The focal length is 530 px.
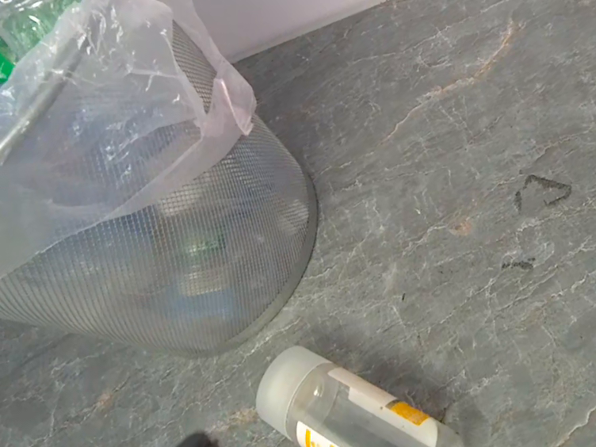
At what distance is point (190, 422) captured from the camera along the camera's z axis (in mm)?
541

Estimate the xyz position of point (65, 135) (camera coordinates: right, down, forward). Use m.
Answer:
(-0.116, -0.046, 0.322)

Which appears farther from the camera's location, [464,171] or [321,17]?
[321,17]

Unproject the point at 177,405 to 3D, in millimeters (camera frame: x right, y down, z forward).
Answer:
(-99, 151, 556)

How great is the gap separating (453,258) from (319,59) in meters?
0.307

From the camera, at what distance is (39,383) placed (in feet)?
2.188

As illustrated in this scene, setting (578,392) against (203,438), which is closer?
(203,438)

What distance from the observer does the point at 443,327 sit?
43.4 centimetres

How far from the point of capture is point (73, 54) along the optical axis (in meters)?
0.307

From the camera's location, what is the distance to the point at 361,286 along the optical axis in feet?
1.614

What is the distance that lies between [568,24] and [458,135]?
6.10 inches

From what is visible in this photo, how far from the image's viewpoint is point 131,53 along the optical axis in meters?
0.317

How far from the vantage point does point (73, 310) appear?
16.63 inches

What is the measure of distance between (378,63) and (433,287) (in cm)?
26.2

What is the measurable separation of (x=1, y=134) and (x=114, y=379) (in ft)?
1.179

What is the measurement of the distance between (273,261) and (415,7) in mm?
318

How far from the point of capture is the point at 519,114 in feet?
1.525

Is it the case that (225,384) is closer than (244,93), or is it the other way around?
(244,93)

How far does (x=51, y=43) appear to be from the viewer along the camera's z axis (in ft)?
0.997

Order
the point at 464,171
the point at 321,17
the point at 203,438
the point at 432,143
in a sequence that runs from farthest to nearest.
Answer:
the point at 321,17
the point at 432,143
the point at 464,171
the point at 203,438

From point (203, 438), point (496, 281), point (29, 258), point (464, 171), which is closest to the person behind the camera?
point (203, 438)

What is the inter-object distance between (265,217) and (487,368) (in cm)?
21.7

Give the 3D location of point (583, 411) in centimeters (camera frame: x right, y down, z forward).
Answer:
(20.1, 12.6, 35.3)
